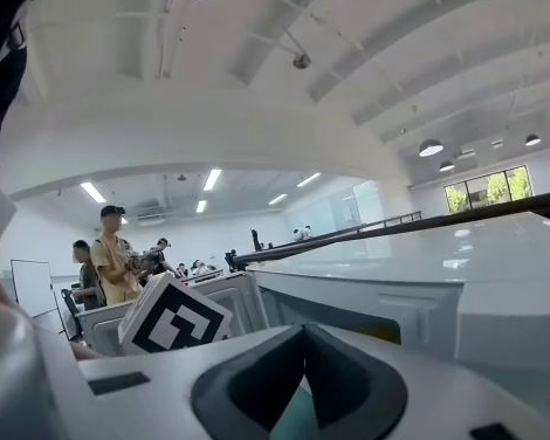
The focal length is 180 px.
Depth estimate for point (426, 207), please. (in feet)

15.1 feet

If you measured from the camera, would point (424, 241) or point (302, 400) be closer?

point (424, 241)

Camera distance of point (387, 201)? (in feet)

15.0 feet

Report the depth value at point (445, 240). (in feet)

0.5 feet

What's the camera's distance to point (287, 144)? (in feet)

9.3 feet

I need the actual distance from point (426, 207) to point (445, 240), not the on-screen one. (in feet)

21.6 feet

Measure how far point (302, 400) and point (287, 144) are from each other. (in feet)

10.0 feet

